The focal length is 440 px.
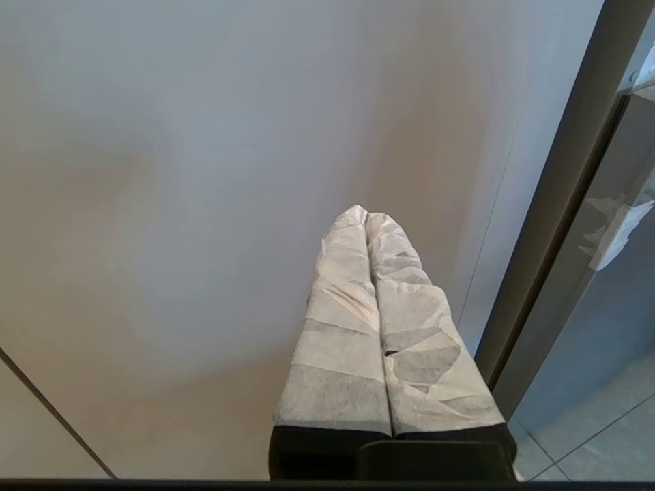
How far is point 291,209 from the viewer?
0.35 m

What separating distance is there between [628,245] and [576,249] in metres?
0.07

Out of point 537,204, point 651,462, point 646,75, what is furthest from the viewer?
point 651,462

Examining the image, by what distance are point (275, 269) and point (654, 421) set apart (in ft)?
3.29

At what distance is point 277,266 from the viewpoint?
36.8cm

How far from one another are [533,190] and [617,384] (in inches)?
27.88

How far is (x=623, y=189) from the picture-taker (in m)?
0.43

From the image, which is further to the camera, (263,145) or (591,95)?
(591,95)

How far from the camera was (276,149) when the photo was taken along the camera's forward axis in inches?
12.26

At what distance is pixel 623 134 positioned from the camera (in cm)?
41.8

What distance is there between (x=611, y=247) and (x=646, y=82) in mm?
164

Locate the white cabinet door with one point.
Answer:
(163, 205)

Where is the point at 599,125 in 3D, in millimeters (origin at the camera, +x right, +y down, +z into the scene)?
(268, -118, 439)

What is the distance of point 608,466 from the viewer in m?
0.89

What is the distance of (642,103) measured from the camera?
1.299ft

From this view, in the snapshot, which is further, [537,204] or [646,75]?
[537,204]

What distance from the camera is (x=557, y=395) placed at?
861 millimetres

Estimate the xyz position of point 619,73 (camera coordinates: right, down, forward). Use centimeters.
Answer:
(26.2, -15.4, 39.9)
